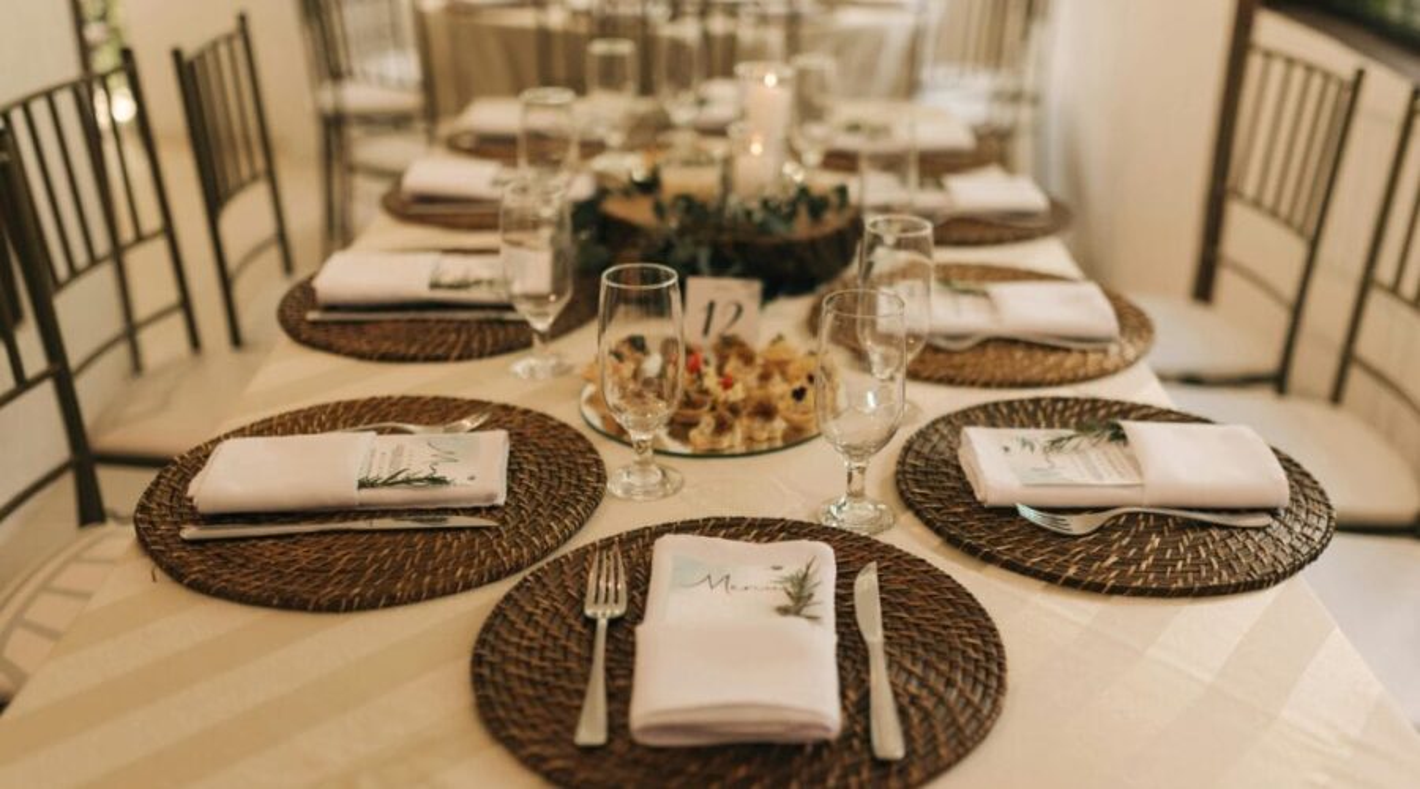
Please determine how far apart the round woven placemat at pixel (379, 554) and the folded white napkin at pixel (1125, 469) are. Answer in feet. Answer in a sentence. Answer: It's about 1.9 ft.
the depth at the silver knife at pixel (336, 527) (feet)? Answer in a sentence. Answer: It's about 4.6 ft away.
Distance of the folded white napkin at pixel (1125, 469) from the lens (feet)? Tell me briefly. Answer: Around 4.8 ft.
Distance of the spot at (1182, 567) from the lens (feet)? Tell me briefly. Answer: Roughly 4.5 ft.
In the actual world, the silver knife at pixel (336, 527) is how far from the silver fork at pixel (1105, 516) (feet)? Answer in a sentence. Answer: They're about 1.9 ft apart.
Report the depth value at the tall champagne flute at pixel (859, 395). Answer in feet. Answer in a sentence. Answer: It's roughly 4.6 ft from the lens.
